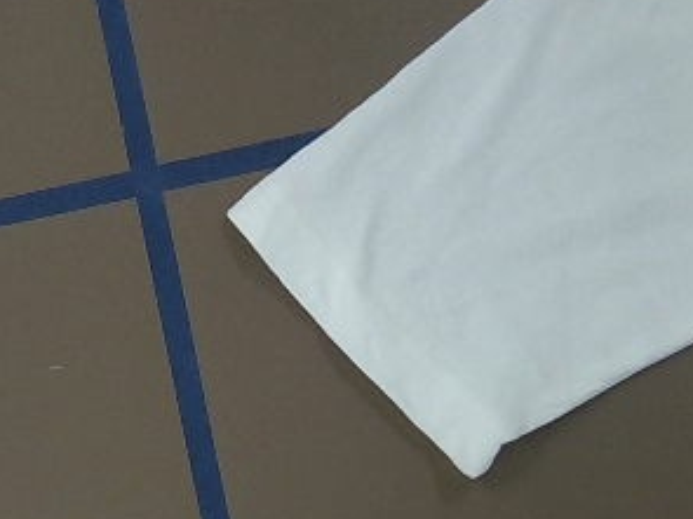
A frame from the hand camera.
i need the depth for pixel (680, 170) 0.402 metres
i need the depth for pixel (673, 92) 0.406 metres
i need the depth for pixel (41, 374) 0.383 metres
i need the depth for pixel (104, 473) 0.378 metres
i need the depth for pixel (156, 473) 0.379 metres
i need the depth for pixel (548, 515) 0.383 metres
